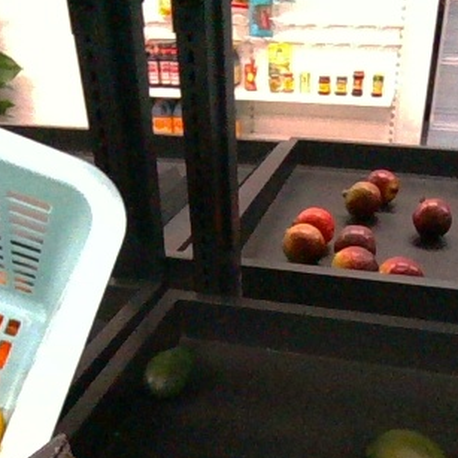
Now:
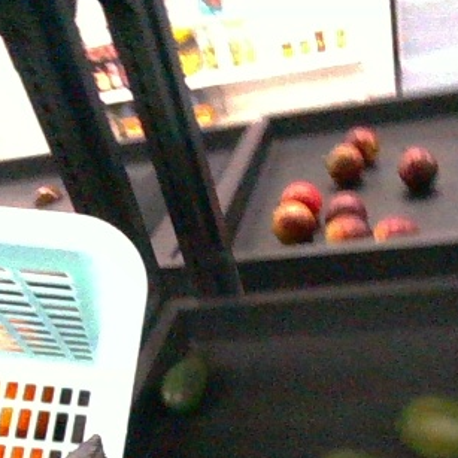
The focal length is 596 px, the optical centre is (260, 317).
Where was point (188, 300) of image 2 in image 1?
[188, 293]
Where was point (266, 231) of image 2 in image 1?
[275, 245]
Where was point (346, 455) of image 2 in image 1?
out of view
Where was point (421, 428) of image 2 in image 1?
out of view
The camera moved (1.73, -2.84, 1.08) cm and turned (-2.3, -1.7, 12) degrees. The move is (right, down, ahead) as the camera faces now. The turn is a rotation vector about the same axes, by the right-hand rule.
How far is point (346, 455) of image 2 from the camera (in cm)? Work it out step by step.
In image 1: out of view, so can't triangulate
Depth ≈ 62.3 cm
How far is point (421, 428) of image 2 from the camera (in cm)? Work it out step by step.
In image 1: out of view, so can't triangulate
Depth ≈ 64.1 cm
